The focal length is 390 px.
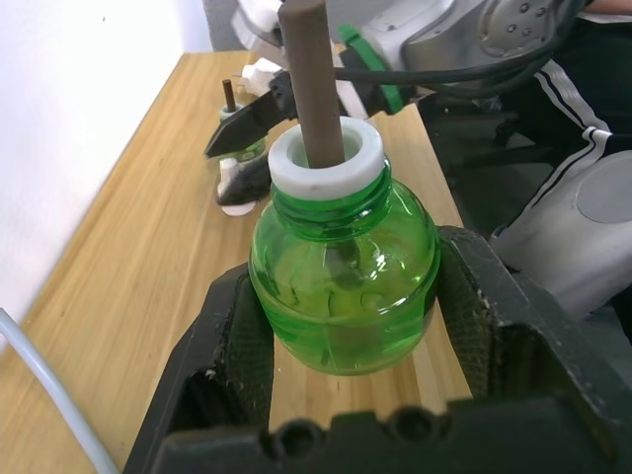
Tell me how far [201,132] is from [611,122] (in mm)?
754

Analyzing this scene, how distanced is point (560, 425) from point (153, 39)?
52.0 cm

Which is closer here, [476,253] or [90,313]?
[476,253]

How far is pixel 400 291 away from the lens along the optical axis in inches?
3.09

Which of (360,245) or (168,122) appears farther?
(168,122)

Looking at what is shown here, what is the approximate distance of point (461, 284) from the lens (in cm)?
7.5

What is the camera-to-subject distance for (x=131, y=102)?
0.404 metres

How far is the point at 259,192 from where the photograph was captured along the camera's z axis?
308 mm

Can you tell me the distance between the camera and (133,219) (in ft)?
1.038

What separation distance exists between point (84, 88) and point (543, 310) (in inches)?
14.98

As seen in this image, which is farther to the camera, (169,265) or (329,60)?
(169,265)

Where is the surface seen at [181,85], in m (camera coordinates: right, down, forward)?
(-0.168, -0.187, 0.477)

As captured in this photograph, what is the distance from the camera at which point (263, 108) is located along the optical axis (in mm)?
281

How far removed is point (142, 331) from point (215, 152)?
0.137m

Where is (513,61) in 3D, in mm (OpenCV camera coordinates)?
(116, -103, 227)

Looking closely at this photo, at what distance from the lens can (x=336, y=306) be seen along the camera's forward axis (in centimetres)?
7.8

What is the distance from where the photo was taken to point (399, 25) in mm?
240

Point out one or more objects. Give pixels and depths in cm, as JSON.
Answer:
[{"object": "green liquid bottle", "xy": [344, 287], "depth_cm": 7.7}]
